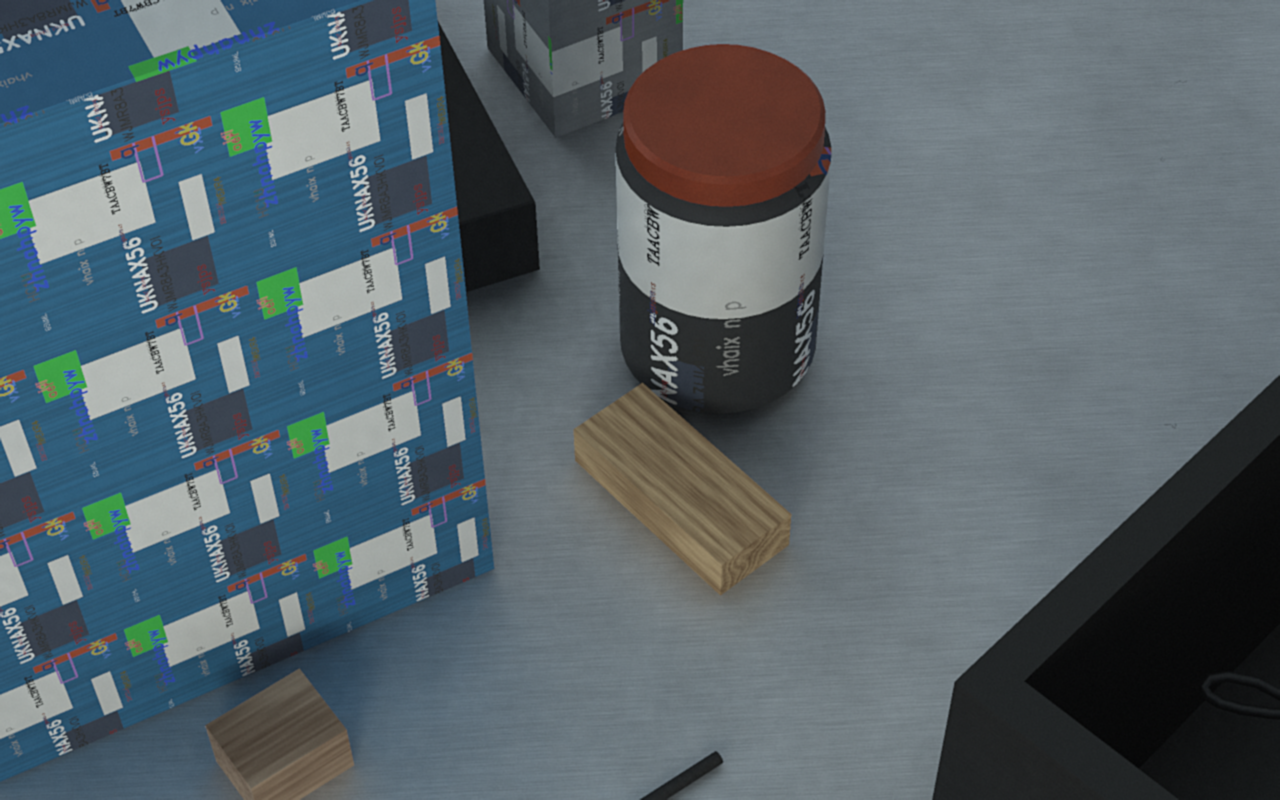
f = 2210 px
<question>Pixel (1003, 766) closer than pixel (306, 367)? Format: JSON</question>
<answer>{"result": true}</answer>
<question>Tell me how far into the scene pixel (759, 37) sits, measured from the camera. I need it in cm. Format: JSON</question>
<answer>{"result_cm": 101.2}</answer>
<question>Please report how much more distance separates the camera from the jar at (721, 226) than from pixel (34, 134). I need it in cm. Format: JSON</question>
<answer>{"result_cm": 20.5}</answer>
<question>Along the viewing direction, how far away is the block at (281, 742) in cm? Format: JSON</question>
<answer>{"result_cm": 75.2}</answer>
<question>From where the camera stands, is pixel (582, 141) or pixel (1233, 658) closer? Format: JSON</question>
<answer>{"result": "pixel (1233, 658)"}</answer>
